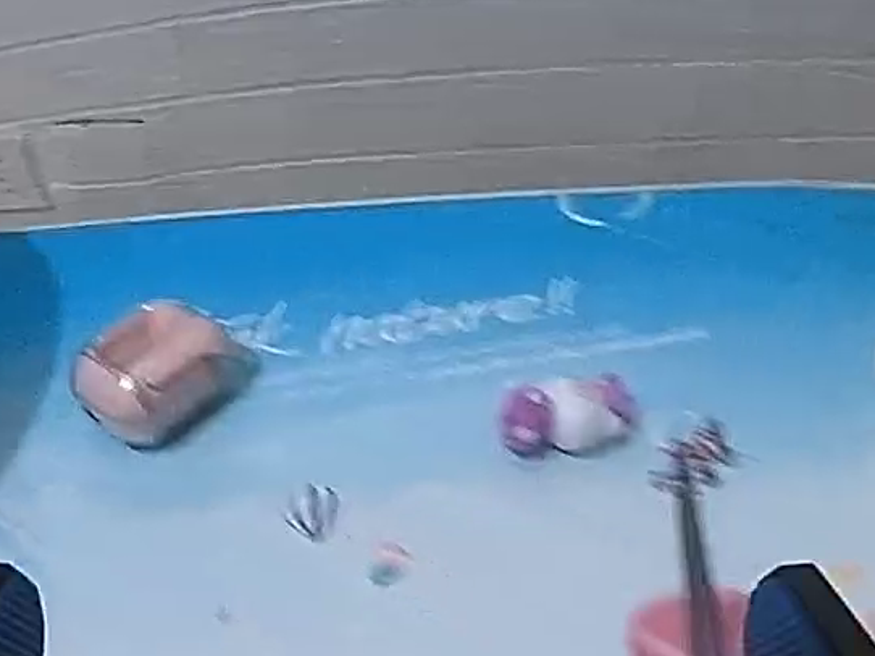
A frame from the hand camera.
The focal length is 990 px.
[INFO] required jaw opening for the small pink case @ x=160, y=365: 0.05 meters
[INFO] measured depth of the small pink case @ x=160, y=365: 0.29 meters
